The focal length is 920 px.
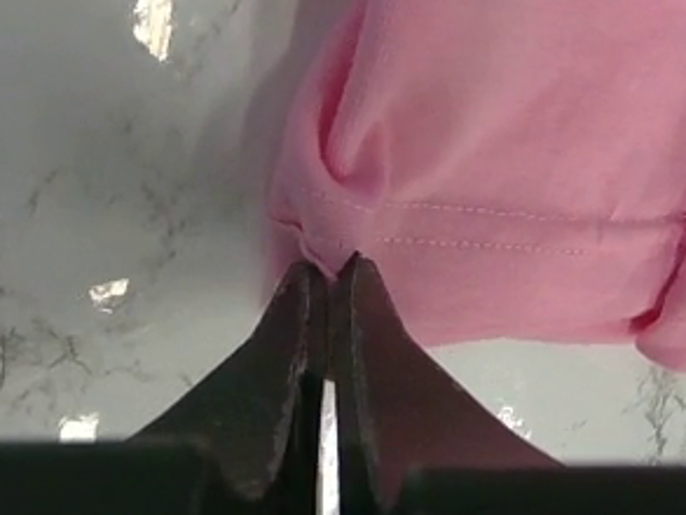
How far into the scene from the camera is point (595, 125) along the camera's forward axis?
0.170 metres

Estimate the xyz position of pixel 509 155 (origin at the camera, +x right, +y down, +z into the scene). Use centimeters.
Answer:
(3.0, -1.8, 16.4)

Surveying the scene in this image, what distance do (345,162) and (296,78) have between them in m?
0.016

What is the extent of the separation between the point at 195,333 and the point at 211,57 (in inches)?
1.92

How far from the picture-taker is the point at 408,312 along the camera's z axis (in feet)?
0.561

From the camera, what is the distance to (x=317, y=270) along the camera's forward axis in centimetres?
13.9

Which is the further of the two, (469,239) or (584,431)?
(584,431)

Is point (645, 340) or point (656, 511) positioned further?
point (645, 340)

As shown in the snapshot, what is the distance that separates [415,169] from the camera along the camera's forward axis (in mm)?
155

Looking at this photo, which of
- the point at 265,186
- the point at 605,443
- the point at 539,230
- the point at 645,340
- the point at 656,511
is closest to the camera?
the point at 656,511

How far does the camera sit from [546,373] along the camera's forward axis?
8.11 inches

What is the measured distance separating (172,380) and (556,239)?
76mm

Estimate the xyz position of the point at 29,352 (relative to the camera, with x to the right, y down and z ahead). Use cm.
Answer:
(-4.9, 1.5, 14.5)

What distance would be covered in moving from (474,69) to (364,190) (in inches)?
1.08

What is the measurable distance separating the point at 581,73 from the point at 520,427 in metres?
0.086

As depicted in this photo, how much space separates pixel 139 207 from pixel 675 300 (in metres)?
0.119

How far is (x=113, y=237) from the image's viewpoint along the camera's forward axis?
0.467 ft

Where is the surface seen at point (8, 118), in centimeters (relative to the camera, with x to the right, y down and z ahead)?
(-4.7, -1.9, 12.6)

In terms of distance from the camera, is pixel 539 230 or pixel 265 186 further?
pixel 539 230

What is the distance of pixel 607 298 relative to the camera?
0.191 meters

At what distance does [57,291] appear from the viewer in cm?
14.2

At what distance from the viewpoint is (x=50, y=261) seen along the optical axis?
13.9 centimetres

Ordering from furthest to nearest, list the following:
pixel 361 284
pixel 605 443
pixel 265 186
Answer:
1. pixel 605 443
2. pixel 265 186
3. pixel 361 284
